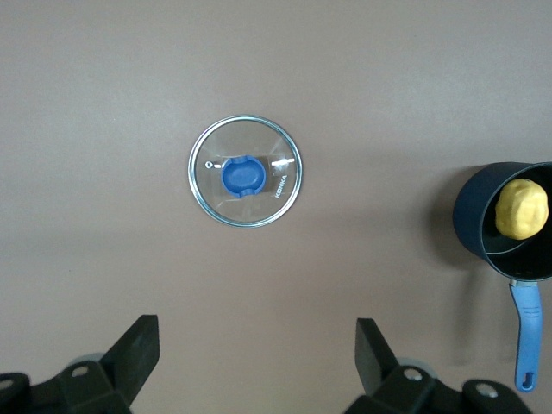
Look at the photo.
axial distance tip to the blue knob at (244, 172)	306 millimetres
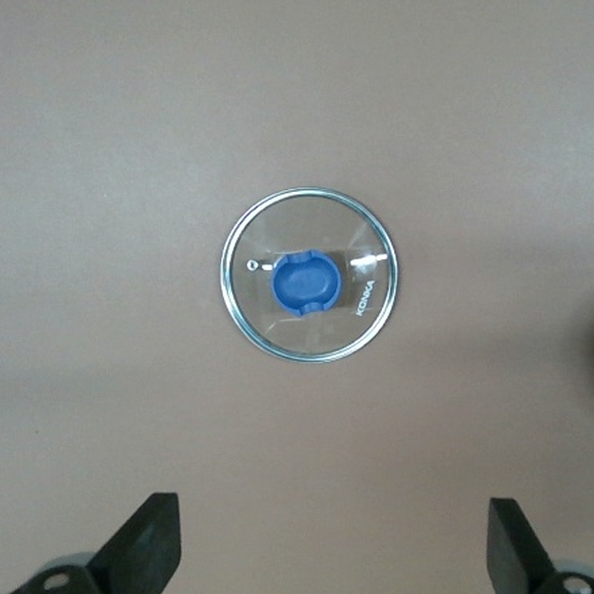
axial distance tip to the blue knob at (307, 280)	304 millimetres
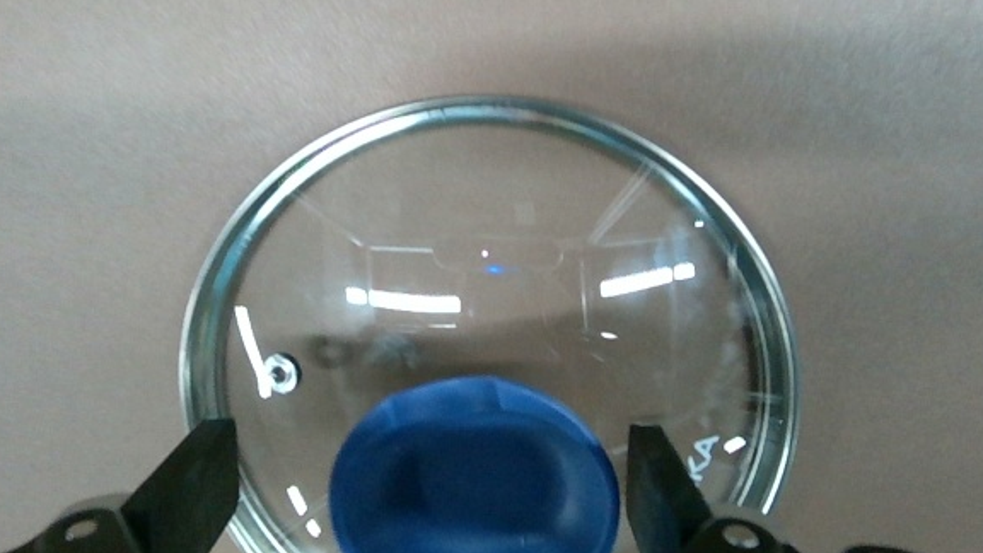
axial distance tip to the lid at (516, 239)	27 millimetres
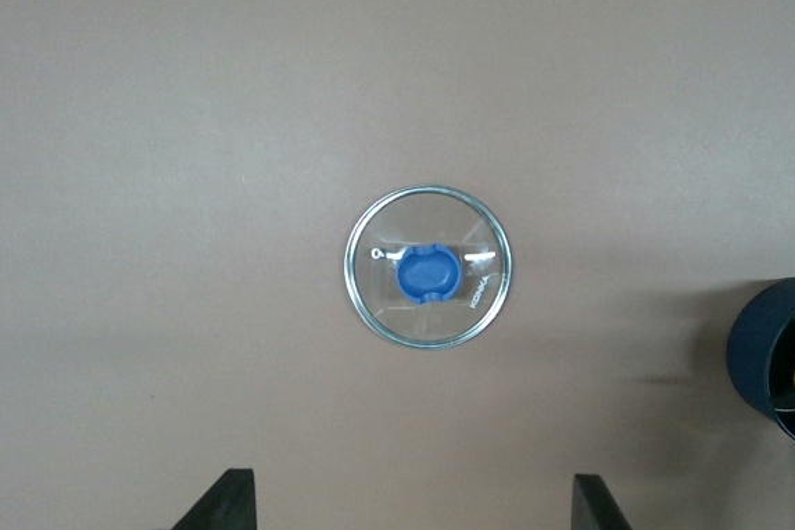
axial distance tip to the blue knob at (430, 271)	350 millimetres
